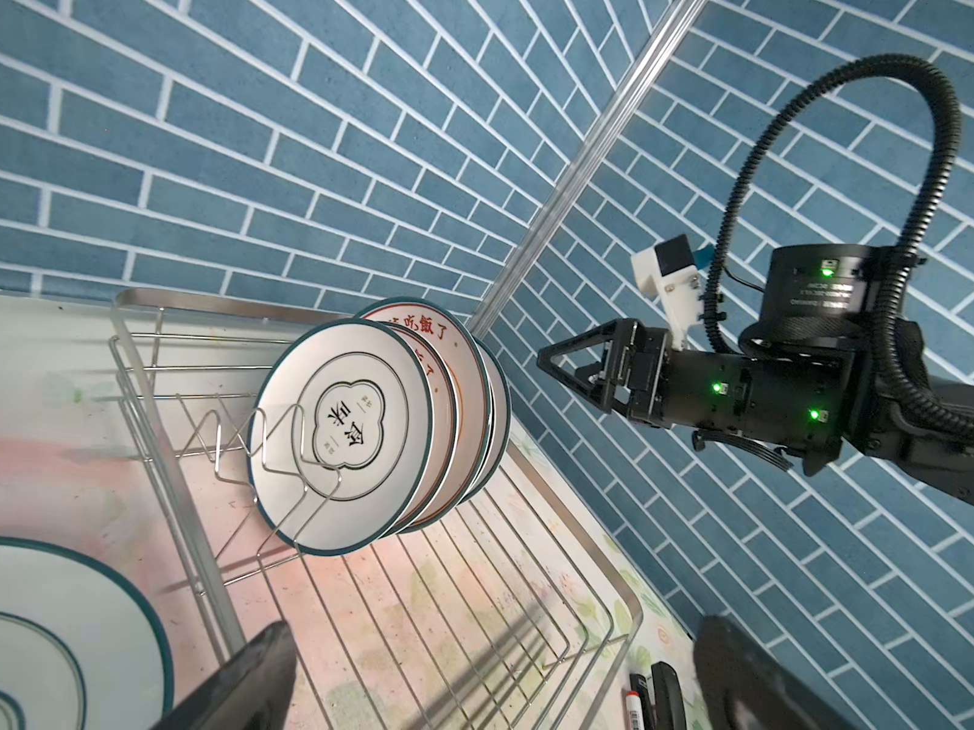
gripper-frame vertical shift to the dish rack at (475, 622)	28 cm down
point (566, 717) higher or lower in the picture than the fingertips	Lower
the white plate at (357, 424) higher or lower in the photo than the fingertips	Higher
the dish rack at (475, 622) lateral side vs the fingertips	Left
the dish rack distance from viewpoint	41 cm
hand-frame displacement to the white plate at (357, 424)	11 cm to the left, 9 cm down and 24 cm forward
